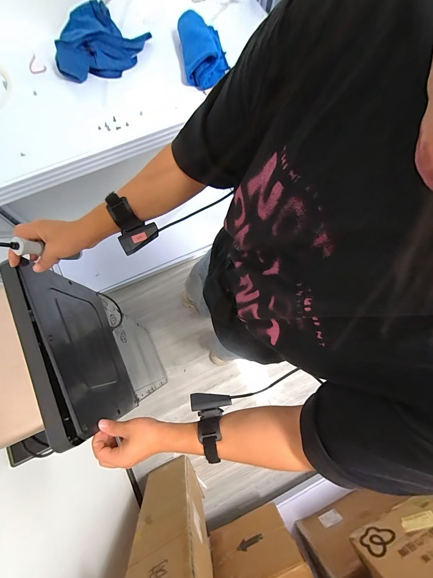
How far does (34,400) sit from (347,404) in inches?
16.92

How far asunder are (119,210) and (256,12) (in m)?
0.940

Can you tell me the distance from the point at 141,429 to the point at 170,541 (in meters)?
0.568

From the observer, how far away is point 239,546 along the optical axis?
2.831 feet

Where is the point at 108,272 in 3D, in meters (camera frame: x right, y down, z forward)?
(-0.575, -0.081, 1.258)

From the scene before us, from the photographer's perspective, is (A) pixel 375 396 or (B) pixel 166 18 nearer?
(A) pixel 375 396

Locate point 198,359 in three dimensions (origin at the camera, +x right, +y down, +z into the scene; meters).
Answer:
(-0.106, 0.403, 1.345)

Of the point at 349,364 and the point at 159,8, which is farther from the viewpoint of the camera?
the point at 159,8

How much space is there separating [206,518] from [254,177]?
1.483m

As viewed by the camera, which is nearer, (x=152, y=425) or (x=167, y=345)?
(x=152, y=425)

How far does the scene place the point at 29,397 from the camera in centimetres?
34.8

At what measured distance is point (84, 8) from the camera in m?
0.654

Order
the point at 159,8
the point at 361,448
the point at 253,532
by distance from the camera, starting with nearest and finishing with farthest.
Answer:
the point at 361,448 → the point at 159,8 → the point at 253,532

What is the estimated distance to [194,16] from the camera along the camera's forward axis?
2.184ft

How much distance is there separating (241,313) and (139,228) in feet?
0.739

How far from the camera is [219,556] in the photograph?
85.6 centimetres

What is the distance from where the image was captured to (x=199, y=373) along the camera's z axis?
1.324 metres

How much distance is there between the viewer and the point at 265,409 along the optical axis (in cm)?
37.6

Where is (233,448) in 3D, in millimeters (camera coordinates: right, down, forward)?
(24, 237, 350)

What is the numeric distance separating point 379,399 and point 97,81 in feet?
2.969

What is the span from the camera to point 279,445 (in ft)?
1.095

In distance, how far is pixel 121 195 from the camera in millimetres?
393

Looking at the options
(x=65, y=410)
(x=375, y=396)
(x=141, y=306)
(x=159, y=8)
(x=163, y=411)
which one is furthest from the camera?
(x=141, y=306)
